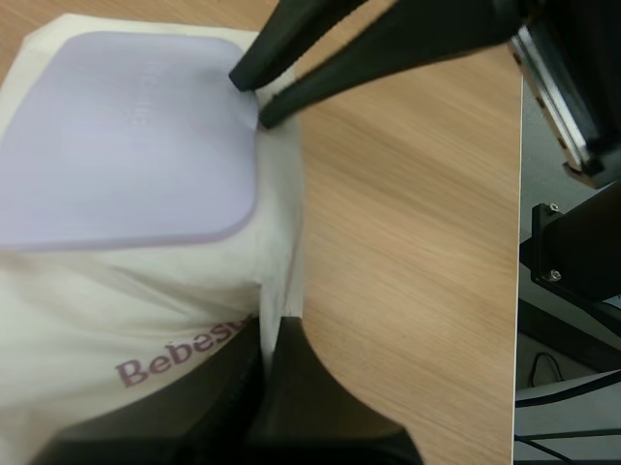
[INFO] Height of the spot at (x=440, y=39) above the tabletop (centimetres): 14.0
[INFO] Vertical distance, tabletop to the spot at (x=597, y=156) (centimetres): 13.3
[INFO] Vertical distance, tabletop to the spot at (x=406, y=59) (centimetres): 13.2
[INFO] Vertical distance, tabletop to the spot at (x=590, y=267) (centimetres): 2.7
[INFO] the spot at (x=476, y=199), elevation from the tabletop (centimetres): 0.0
